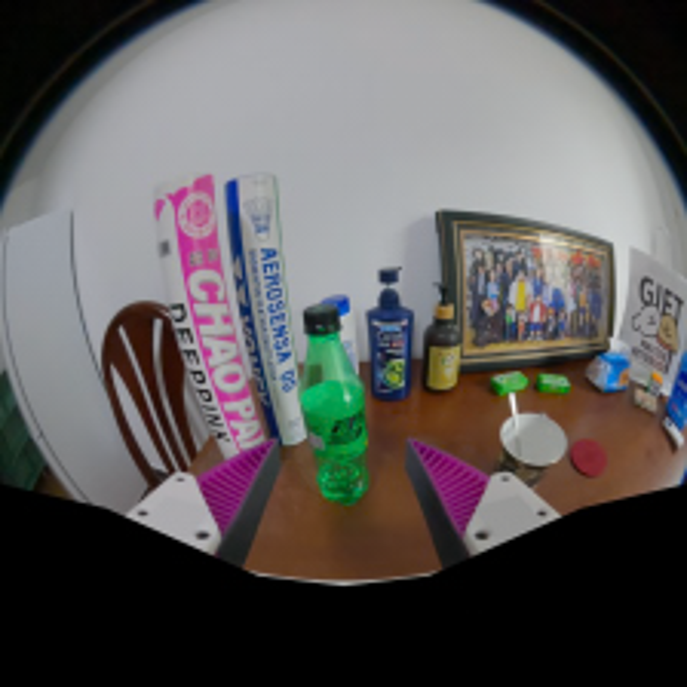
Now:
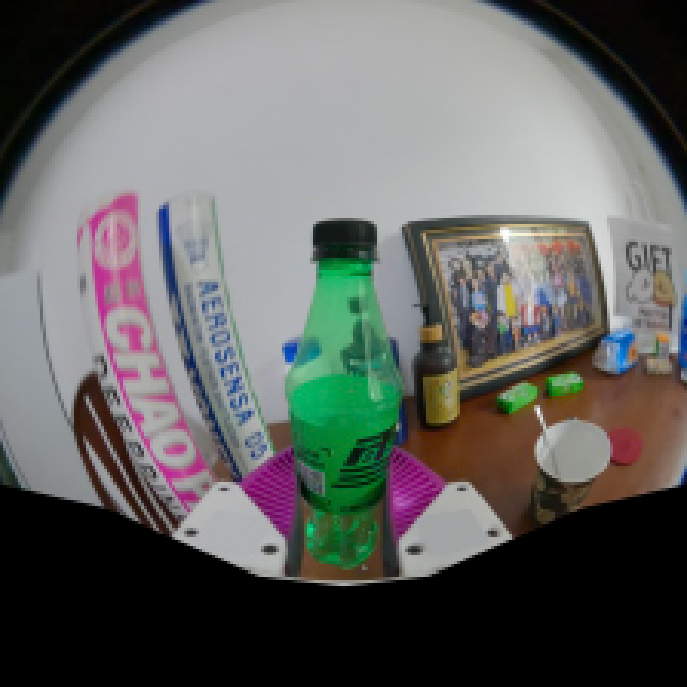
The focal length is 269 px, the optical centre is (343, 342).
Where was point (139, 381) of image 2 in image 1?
[212, 326]
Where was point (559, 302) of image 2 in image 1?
[567, 309]
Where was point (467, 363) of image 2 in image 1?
[472, 342]
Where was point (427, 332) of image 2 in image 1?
[440, 310]
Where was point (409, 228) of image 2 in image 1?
[441, 215]
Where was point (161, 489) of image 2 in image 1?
[210, 409]
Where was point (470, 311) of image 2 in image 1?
[483, 298]
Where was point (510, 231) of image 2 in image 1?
[535, 235]
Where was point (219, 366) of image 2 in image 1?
[270, 315]
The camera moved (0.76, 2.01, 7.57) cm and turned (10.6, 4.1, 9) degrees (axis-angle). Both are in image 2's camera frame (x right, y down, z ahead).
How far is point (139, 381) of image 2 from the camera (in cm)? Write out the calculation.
Same point in image 1: (212, 326)
Lens distortion: too large to triangulate
Estimated depth ≈ 15.4 cm
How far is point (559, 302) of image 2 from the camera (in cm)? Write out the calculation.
Same point in image 1: (567, 309)
Lens distortion: too large to triangulate
Estimated depth ≈ 47.9 cm
